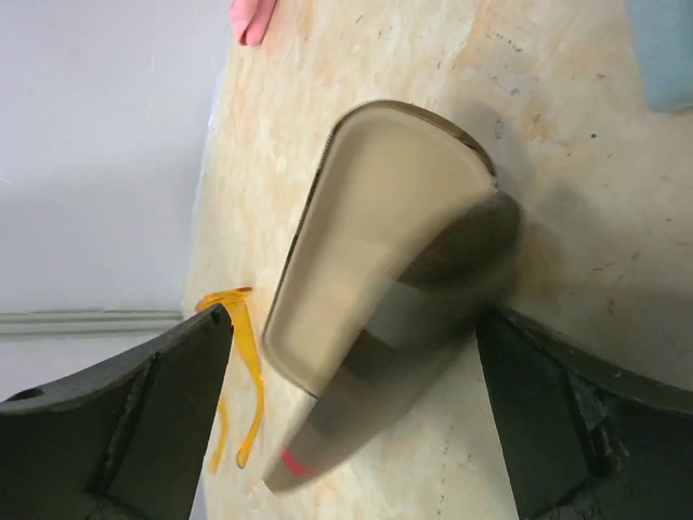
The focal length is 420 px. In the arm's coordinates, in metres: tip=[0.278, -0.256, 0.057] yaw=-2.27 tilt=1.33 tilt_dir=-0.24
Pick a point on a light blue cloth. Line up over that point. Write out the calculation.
Light blue cloth: pixel (661, 22)
Spot straight below the gripper: (449, 317)
Gap right in the picture ≈ 0.095 m
Gap up in the picture ≈ 0.056 m
Picture right, in the arm's axes = (cos(yaw), sin(yaw)) = (cos(-2.27), sin(-2.27)) = (-0.644, -0.765)
Picture up, in the arm's axes = (-sin(yaw), cos(yaw)) = (0.765, -0.644)
Move = gap right × picture right + gap up × picture up = 0.095 × (-0.644, -0.765) + 0.056 × (0.765, -0.644) = (-0.018, -0.109) m
Target = tip + move = (0.278, -0.256) + (-0.018, -0.109) = (0.260, -0.365) m
Distance to move = √((-0.018)² + (-0.109)²) = 0.110 m
Lined up before moving (within 0.02 m)? 0.110 ≥ 0.02, so no
